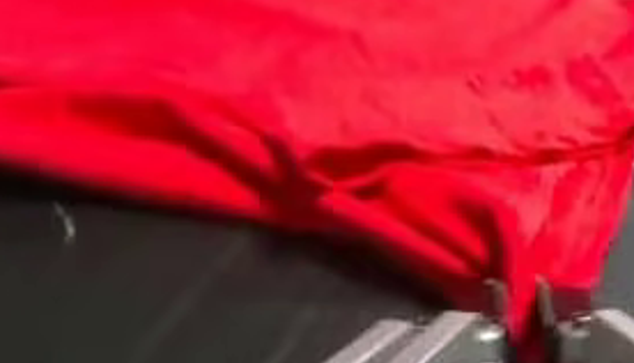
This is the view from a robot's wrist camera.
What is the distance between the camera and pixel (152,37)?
approximately 43 centimetres
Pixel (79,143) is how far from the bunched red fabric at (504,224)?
approximately 18 centimetres
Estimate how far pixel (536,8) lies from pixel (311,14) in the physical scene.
approximately 13 centimetres
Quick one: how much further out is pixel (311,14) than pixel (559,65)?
approximately 9 centimetres
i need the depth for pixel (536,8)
approximately 41 centimetres
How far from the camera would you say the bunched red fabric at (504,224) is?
approximately 26 centimetres
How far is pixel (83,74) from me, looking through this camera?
approximately 36 centimetres
